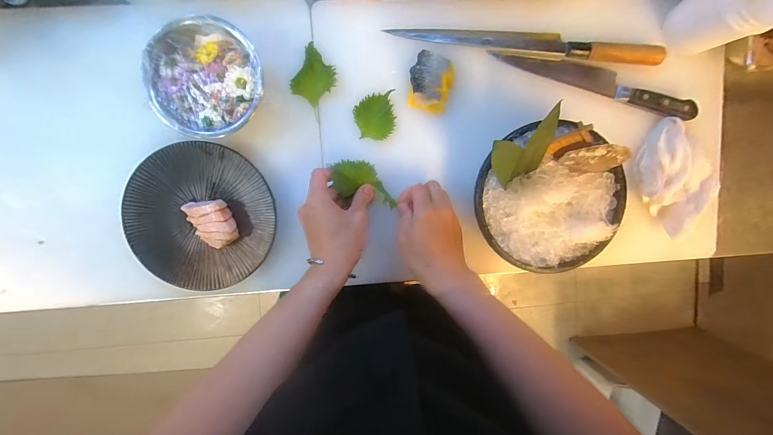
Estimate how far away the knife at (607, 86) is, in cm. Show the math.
Edges: (489, 52), (695, 118)
Actual span across the view ≈ 30.9 cm
Span in the image = √((695 − 489)² + (118 − 52)²) = 216 px
Focal length ≈ 330 px
Distance from the camera = focal length × actual span ÷ span in the image = 330 × 30.9 ÷ 216 = 47.2 cm
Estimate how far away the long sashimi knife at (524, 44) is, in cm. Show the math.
Edges: (385, 32), (665, 49)
Actual span across the view ≈ 38.6 cm
Span in the image = √((665 − 385)² + (49 − 32)²) = 281 px
Distance from the camera = focal length × actual span ÷ span in the image = 330 × 38.6 ÷ 281 = 45.3 cm
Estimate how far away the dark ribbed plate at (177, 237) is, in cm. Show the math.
Edges: (120, 216), (276, 216)
Actual span across the view ≈ 21.4 cm
Span in the image = 276 − 120 = 156 px
Distance from the camera = focal length × actual span ÷ span in the image = 330 × 21.4 ÷ 156 = 45.3 cm
